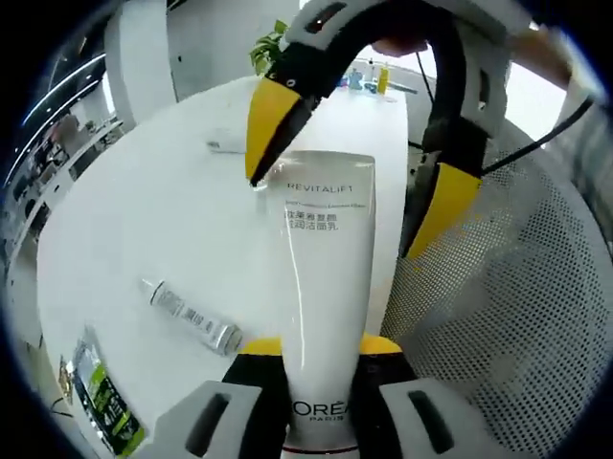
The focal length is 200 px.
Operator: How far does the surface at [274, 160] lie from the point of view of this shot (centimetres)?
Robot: 8.7
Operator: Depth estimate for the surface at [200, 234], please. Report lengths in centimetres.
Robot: 19.9
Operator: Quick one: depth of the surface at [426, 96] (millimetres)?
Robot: 1466
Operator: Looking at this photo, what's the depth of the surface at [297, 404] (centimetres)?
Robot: 6.6
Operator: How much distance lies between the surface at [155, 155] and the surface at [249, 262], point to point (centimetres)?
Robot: 40.3
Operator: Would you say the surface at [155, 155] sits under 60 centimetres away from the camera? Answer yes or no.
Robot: Yes
